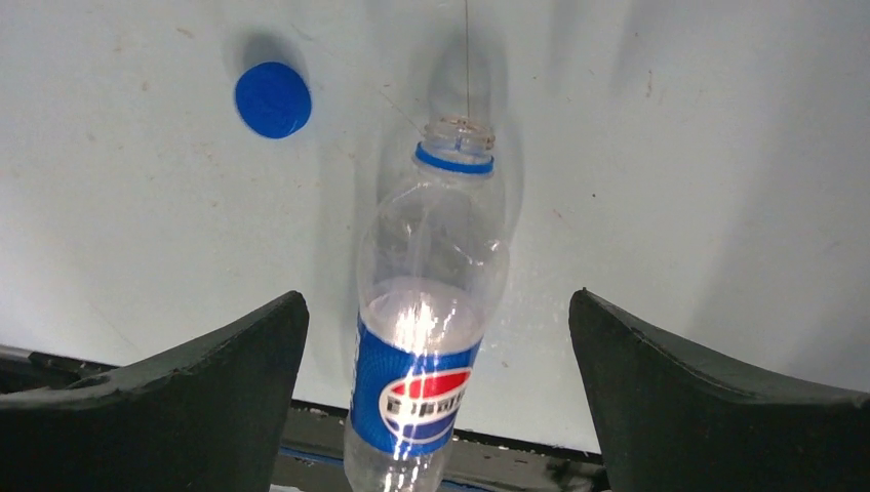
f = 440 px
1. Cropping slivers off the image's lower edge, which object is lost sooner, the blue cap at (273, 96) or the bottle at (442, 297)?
the bottle
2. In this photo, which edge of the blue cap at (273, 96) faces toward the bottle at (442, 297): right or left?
right
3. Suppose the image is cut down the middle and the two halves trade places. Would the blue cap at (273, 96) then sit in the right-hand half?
yes
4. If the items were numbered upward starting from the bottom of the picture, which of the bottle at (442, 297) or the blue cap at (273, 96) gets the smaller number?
the bottle
